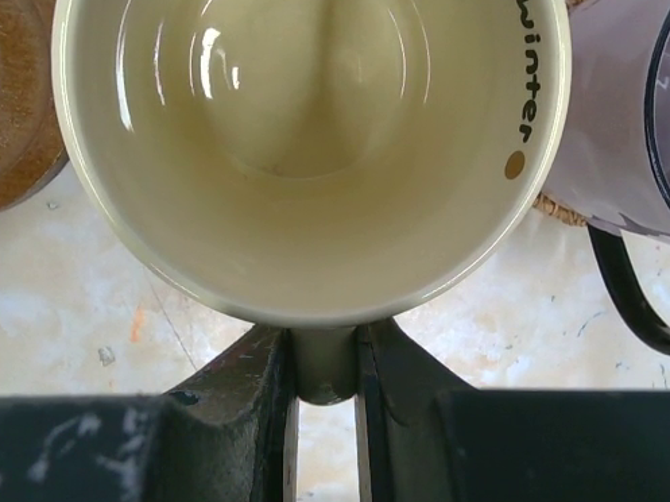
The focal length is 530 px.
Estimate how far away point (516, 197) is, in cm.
9.7
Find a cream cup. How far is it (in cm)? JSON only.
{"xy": [308, 99], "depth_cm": 14.0}
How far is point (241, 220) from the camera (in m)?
0.120
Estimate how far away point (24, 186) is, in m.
0.180
